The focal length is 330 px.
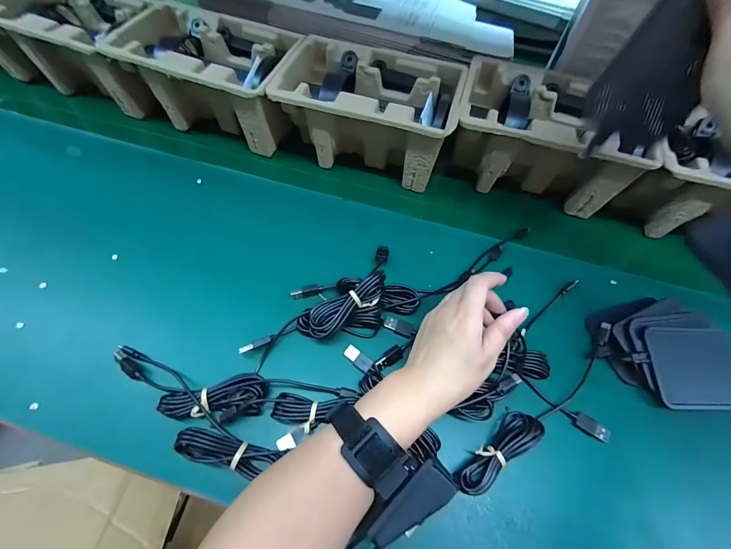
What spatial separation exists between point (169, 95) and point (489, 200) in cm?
46.4

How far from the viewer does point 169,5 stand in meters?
0.46

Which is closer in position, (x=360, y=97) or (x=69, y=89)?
(x=360, y=97)

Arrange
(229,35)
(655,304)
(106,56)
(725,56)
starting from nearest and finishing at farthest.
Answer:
(725,56) < (655,304) < (106,56) < (229,35)

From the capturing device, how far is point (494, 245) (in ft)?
1.33

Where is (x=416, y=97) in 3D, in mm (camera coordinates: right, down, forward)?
(67, -234, 431)

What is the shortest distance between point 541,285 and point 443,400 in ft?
0.71

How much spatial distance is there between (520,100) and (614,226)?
0.22 meters

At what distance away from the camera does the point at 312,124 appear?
1.356ft

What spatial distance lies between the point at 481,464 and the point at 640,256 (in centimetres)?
37.1

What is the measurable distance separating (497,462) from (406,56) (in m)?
0.48

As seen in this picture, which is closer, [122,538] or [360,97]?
[122,538]

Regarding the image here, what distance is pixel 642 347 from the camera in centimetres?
33.3

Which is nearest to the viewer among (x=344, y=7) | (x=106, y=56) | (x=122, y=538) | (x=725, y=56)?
(x=725, y=56)

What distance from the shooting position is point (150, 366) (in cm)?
32.3

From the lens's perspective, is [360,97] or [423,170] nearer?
[360,97]

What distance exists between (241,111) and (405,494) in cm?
45.2

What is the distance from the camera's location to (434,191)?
1.595ft

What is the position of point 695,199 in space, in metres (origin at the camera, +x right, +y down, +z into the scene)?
(0.384, -0.088, 0.380)

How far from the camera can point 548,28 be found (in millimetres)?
610

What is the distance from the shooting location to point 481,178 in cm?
44.4

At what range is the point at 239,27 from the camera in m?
0.46

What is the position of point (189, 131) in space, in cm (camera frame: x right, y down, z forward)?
(-27.0, -21.9, 50.1)
